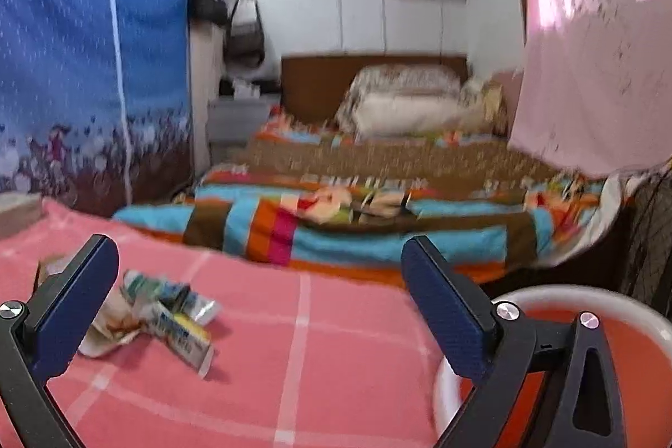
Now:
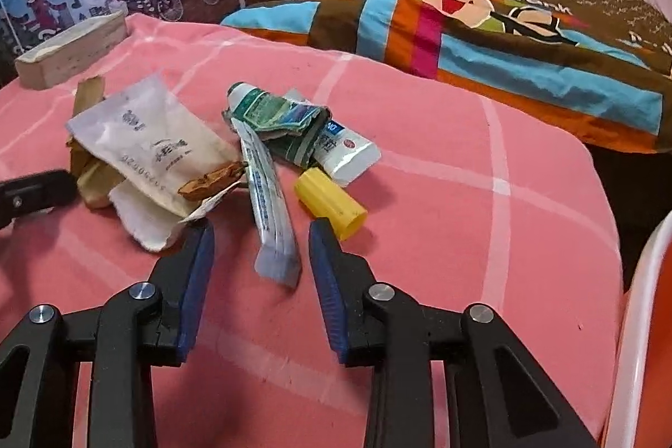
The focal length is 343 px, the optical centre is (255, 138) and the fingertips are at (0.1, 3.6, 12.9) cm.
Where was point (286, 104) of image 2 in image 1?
[163, 283]
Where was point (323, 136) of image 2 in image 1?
[187, 302]
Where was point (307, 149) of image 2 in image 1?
[177, 309]
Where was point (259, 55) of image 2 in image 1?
[146, 252]
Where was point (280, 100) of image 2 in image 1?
[159, 280]
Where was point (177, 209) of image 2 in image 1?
[106, 334]
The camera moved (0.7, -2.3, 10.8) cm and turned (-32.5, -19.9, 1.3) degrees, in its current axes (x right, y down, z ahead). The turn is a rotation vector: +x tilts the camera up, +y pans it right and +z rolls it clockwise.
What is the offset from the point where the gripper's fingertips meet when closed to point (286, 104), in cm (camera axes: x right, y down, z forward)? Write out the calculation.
In image 1: (163, 283)
Lens distortion: too large to triangulate
Depth by eye ~ 16.4 cm
Right of the camera = (x - centre x) * depth / focal length = (286 - 255) * 16.4 / 343 = 1.5 cm
Down from the camera = (y - centre y) * depth / focal length = (104 - 138) * 16.4 / 343 = -1.6 cm
Offset = (right, down, depth) - fingertips = (1.5, -1.6, 16.4) - (0.1, 3.6, 12.9) = (1.4, -5.2, 3.5) cm
Would the fingertips close on that exact spot? no
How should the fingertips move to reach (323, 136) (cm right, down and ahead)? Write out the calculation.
In image 1: (187, 302)
Lens distortion: too large to triangulate
Depth by eye ~ 14.5 cm
Right of the camera = (x - centre x) * depth / focal length = (323 - 255) * 14.5 / 343 = 2.9 cm
Down from the camera = (y - centre y) * depth / focal length = (136 - 138) * 14.5 / 343 = -0.1 cm
Offset = (right, down, depth) - fingertips = (2.9, -0.1, 14.5) - (0.1, 3.6, 12.9) = (2.8, -3.7, 1.6) cm
Would the fingertips close on that exact spot? no
